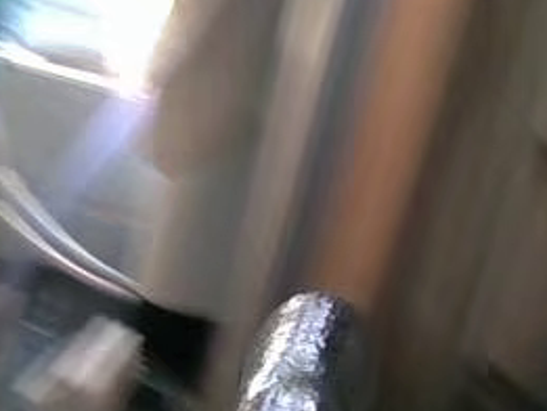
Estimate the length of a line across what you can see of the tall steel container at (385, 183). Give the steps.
True size ≈ 11.7 cm
Endpoints: (258, 154), (528, 216)
Apparent size = √((528 − 258)² + (216 − 154)²) = 277 px
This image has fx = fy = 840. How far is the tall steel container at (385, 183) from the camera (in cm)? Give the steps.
Distance = focal length × true size / apparent size = 840 × 11.7 / 277 = 35.5 cm
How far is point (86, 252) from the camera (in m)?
0.531
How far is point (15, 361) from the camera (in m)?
0.402
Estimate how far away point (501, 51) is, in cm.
33.1
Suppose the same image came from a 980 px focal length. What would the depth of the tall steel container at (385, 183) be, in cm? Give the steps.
Distance = focal length × true size / apparent size = 980 × 11.7 / 277 = 41.4 cm
